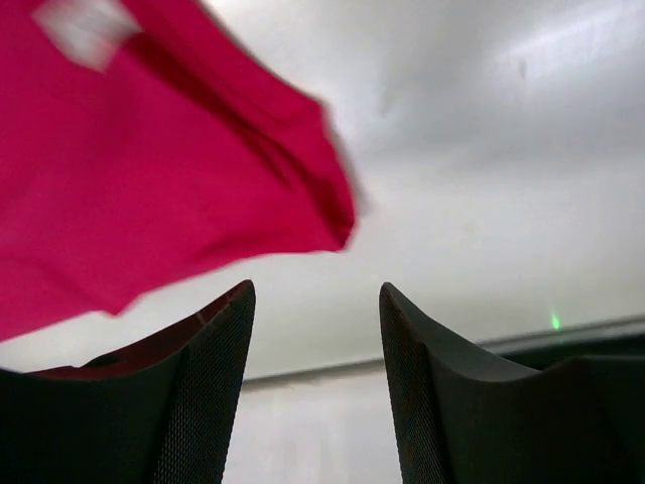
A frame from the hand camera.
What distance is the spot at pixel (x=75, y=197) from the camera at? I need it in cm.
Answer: Close to 22.7 centimetres.
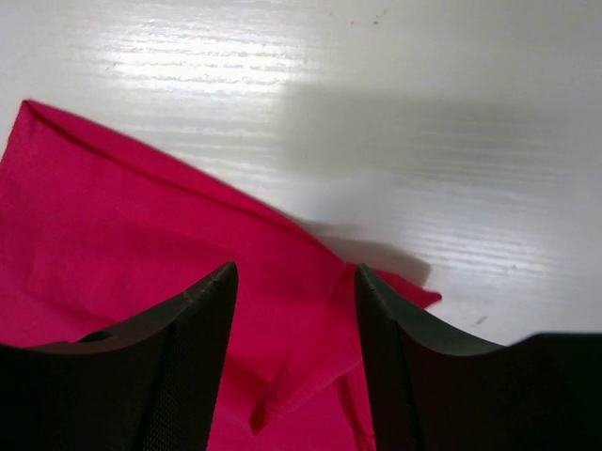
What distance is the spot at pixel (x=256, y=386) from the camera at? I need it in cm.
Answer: Close to 22.4 centimetres.
